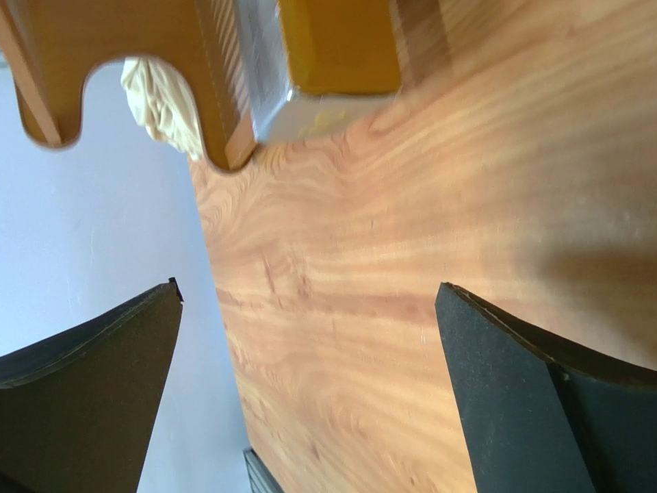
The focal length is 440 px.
Tell me the distance from the viewpoint to the orange carton at pixel (338, 41). 13.6 cm
Please report the distance between the lens and the spot at (85, 111). 69.8 cm
What's the depth of the spot at (599, 206) in this frame? 12.6 cm
which one closer to camera, the spot at (569, 42) or the spot at (330, 406)? the spot at (569, 42)
Need depth of the spot at (423, 242) from the camera. 20.1 cm
distance camera the spot at (563, 129) 13.1 cm
For this image, determine the depth of the spot at (74, 100). 30.7 cm
